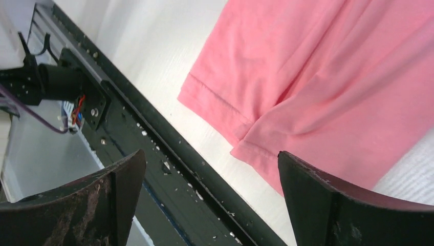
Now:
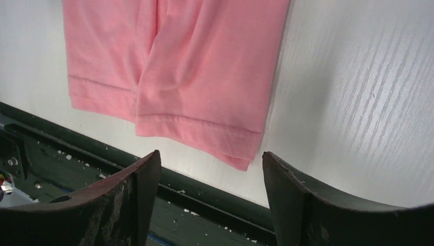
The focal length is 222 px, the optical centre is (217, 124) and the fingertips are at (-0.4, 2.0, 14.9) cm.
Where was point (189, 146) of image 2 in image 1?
[267, 184]
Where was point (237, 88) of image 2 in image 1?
[345, 161]
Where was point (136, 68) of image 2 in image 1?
[257, 99]
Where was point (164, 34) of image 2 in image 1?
[307, 89]
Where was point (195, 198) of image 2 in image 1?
[240, 225]
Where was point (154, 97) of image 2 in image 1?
[265, 132]
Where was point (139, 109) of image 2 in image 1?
[248, 136]
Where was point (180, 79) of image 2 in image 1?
[299, 130]
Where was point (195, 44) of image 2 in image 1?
[331, 111]
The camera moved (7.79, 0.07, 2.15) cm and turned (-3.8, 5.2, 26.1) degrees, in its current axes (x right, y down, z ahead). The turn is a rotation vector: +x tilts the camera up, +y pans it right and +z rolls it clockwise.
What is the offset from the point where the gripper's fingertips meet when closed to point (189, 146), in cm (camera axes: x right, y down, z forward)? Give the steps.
In image 1: (267, 184)
Lens distortion: small
Without the rotation = (267, 184) rotated by (3.8, -5.2, -26.1) degrees = (264, 145)
Parallax in x = 264 - 189 = 75 px
Pixels from centre = 264 - 217 = 47 px
Depth = (focal length · move right - pixels from centre · move ahead) / parallax = (222 · 7.79 - 47 · 2.15) / 75 = (1729.38 - 101.05) / 75 = 1628.33 / 75 = 21.7 cm
Right of the camera = (x - centre x) · depth / focal length = (189 - 217) · 21.7 / 222 = -2.7 cm
Down from the camera = (y - centre y) · depth / focal length = (146 - 124) · 21.7 / 222 = 2.2 cm
Offset = (right, down, depth) - fingertips = (-2.7, 2.2, 21.7) - (-0.4, 2.0, 14.9) = (-2.3, 0.2, 6.8) cm
Between the fingers? no
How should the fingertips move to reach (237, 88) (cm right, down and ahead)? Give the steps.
In image 1: (345, 161)
Lens distortion: small
Without the rotation = (345, 161) rotated by (3.8, -5.2, -26.1) degrees = (320, 92)
Parallax in x = 320 - 237 = 83 px
Pixels from centre = 320 - 217 = 103 px
Depth = (focal length · move right - pixels from centre · move ahead) / parallax = (222 · 7.79 - 103 · 2.15) / 83 = (1729.38 - 221.45) / 83 = 1507.93 / 83 = 18.2 cm
Right of the camera = (x - centre x) · depth / focal length = (237 - 217) · 18.2 / 222 = 1.6 cm
Down from the camera = (y - centre y) · depth / focal length = (88 - 124) · 18.2 / 222 = -3.0 cm
Offset = (right, down, depth) - fingertips = (1.6, -3.0, 18.2) - (-0.4, 2.0, 14.9) = (2.0, -5.0, 3.3) cm
Between the fingers? no
